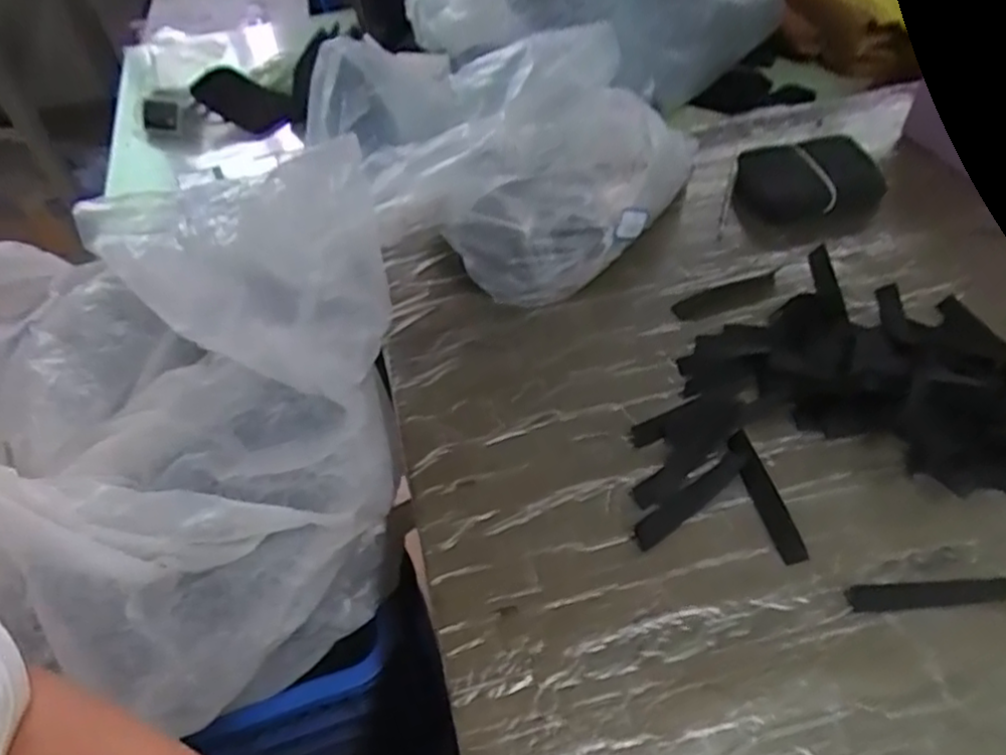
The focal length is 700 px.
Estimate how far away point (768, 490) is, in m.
0.431
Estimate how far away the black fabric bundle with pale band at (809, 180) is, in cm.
58.6
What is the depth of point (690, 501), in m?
0.432
